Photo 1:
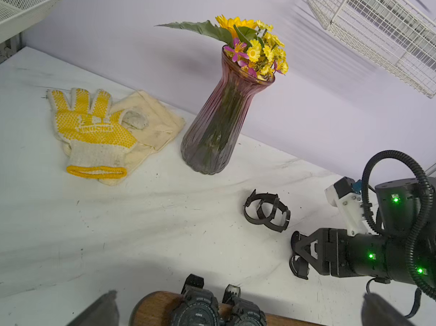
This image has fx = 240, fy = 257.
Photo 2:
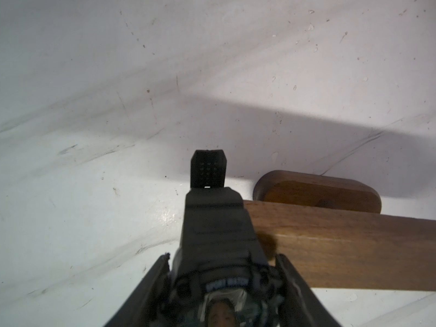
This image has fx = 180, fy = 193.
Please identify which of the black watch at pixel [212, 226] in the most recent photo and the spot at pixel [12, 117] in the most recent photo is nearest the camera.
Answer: the black watch at pixel [212, 226] in the most recent photo
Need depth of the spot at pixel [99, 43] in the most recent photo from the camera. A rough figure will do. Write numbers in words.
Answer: fourteen centimetres
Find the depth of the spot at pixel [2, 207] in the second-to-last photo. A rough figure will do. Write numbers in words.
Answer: thirty-two centimetres
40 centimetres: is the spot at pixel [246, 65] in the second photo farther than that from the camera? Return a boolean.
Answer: false
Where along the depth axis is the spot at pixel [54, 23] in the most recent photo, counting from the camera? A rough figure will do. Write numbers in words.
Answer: thirteen centimetres
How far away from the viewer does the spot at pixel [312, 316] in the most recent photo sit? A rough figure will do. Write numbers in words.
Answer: six centimetres
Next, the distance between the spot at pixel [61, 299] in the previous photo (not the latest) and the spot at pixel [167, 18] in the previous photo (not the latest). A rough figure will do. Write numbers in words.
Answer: forty-eight centimetres
